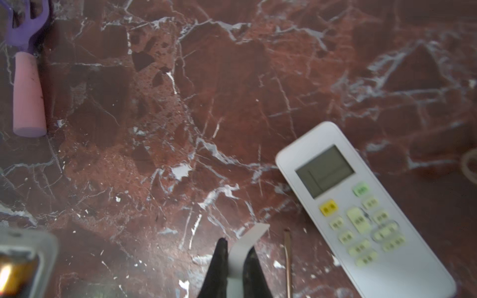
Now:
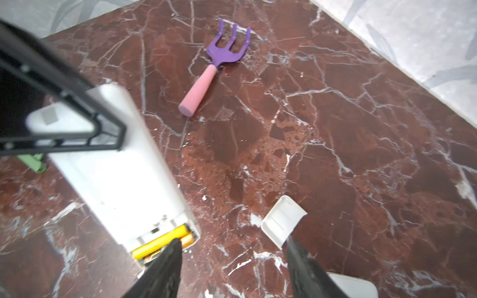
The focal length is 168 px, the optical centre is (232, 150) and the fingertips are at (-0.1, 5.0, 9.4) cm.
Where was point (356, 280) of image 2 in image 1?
[311, 131]
